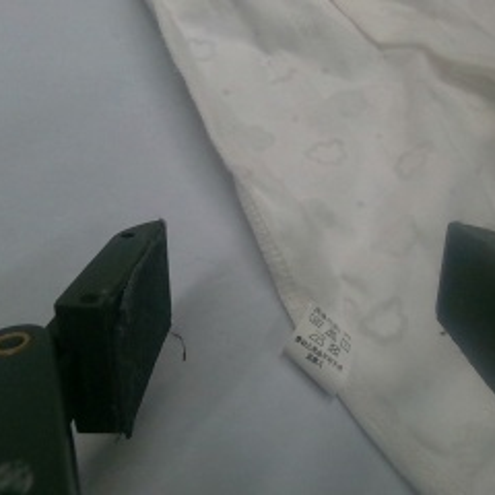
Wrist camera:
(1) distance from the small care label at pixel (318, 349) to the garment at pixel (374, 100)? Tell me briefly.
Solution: Around 11.9 centimetres, point to point.
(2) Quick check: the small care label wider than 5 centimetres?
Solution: Nope
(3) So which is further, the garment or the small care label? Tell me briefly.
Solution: The more distant is the garment.
